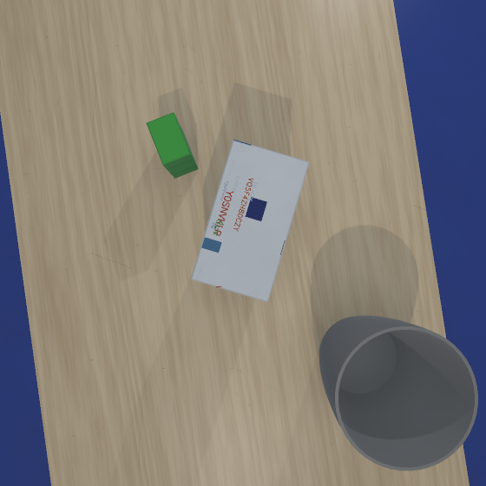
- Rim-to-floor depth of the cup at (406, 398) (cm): 8.9
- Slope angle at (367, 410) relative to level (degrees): 81
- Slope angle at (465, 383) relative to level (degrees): 89
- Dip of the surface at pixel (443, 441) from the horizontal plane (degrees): 89
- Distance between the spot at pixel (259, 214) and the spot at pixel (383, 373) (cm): 18.4
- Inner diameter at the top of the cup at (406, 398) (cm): 7.9
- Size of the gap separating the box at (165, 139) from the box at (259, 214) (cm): 3.0
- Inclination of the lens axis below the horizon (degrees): 89
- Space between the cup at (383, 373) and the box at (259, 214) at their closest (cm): 5.6
